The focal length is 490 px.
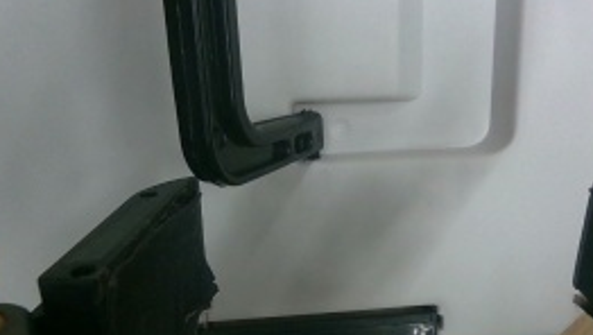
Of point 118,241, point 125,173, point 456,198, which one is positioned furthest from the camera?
point 456,198

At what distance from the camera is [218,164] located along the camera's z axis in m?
0.09

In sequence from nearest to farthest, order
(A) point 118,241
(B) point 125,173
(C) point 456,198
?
(A) point 118,241, (B) point 125,173, (C) point 456,198

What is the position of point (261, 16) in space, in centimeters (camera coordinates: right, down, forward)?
(-0.8, -3.6, 12.3)

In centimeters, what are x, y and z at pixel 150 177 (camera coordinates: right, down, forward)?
(-3.1, 0.2, 10.9)

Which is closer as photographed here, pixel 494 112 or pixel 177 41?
pixel 177 41

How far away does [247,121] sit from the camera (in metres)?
0.10

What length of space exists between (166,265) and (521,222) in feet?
0.33

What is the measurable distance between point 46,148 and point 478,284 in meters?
0.12

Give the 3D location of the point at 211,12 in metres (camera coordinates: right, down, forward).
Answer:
(-0.014, -0.026, 0.087)

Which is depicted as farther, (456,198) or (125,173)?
(456,198)

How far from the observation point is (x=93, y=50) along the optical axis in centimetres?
12.3

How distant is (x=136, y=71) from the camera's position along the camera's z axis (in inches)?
4.87

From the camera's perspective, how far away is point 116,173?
0.12m

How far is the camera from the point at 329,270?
13.7 cm

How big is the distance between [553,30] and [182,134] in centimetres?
9.7

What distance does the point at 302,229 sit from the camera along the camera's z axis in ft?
0.44

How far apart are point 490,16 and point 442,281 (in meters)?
0.07

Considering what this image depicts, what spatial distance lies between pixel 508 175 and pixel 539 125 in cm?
1.6

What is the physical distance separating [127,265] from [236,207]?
0.207ft

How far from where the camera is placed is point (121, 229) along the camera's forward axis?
0.256 feet

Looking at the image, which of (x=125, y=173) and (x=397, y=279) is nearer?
(x=125, y=173)

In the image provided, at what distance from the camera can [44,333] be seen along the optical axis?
0.07 metres
